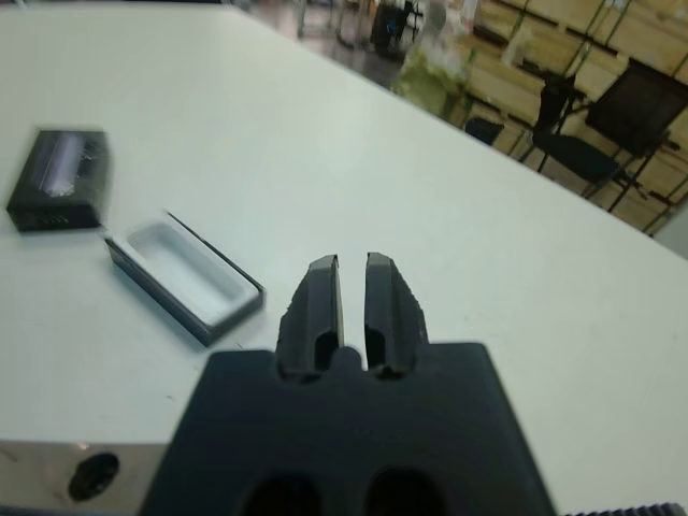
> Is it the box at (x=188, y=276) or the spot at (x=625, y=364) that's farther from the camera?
the spot at (x=625, y=364)
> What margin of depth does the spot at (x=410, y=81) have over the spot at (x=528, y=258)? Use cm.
174.7cm
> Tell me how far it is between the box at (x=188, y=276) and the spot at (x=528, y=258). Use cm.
35.8cm
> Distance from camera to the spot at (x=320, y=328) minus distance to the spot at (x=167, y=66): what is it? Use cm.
-39.6cm
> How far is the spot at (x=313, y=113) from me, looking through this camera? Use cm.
49.8cm
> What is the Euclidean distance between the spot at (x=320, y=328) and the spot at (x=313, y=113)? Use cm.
50.0cm
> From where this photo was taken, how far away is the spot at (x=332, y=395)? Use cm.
5.4cm
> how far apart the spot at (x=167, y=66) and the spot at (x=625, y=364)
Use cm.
69.3cm
